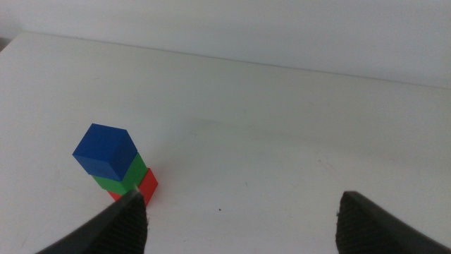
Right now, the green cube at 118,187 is 356 millimeters from the gripper tips.
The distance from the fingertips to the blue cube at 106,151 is 310 millimeters.
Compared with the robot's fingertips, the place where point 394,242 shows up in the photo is lower.
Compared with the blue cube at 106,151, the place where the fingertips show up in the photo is lower.
